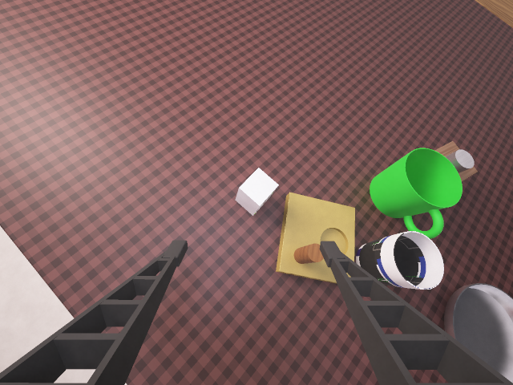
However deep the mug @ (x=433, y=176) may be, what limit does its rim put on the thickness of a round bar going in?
3.0 in
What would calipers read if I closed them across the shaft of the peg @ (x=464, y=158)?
1.1 in
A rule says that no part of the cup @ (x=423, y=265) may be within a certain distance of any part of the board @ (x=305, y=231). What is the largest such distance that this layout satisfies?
0.4 in
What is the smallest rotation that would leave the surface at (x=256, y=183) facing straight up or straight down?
0 deg
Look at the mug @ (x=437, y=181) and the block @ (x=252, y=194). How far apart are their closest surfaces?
5.9 in
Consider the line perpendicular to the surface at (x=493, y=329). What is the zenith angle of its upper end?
0 deg
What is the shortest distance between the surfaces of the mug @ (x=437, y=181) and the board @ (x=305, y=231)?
1.7 in
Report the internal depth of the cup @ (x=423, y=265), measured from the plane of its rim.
2.7 in
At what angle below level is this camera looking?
68 deg
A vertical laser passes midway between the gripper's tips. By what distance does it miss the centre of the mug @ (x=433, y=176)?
9.5 in
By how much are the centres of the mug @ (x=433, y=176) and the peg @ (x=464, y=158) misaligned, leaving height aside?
2.9 in
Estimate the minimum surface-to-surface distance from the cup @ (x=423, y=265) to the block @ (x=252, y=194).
5.2 in
